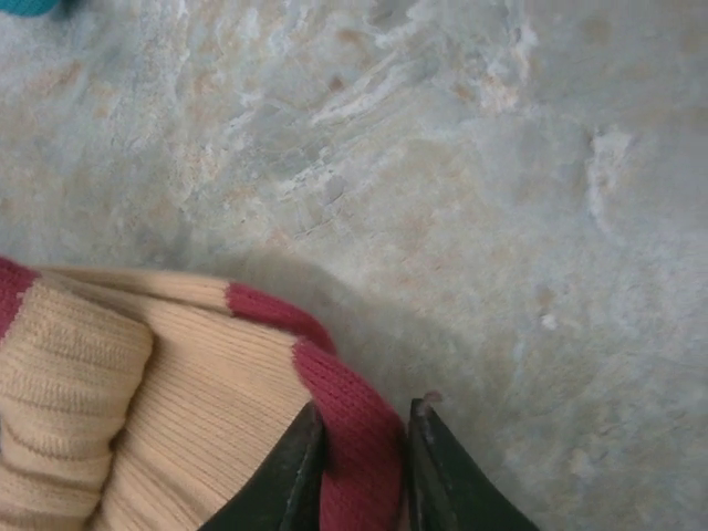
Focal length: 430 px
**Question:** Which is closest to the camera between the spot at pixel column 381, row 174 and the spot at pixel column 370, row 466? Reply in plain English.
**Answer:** Should be the spot at pixel column 370, row 466.

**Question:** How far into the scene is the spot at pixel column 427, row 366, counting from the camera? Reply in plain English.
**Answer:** Maybe 10.4 centimetres.

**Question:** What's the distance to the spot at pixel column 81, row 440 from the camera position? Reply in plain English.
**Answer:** About 10.6 centimetres from the camera.

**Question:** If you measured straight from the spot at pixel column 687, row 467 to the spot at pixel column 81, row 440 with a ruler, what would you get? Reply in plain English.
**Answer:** Roughly 13.4 centimetres.

